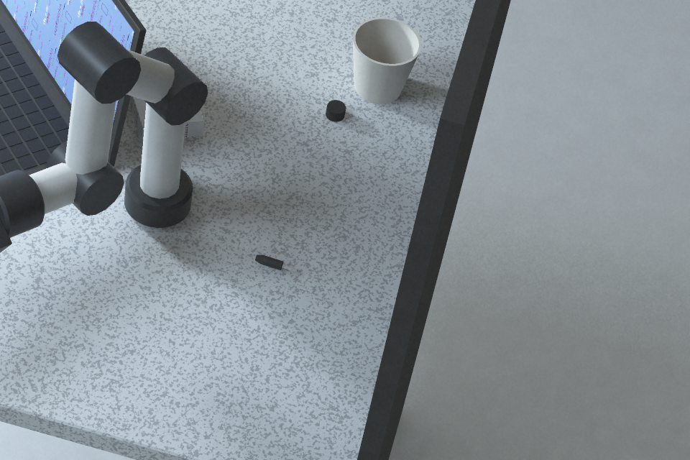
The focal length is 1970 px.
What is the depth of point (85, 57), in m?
1.914
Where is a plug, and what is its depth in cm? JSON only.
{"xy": [273, 263], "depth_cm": 214.7}
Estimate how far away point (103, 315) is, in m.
2.080
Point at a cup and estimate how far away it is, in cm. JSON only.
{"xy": [383, 58], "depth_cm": 236.4}
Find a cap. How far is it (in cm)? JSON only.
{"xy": [336, 111], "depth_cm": 230.5}
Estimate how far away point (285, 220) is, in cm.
220.2
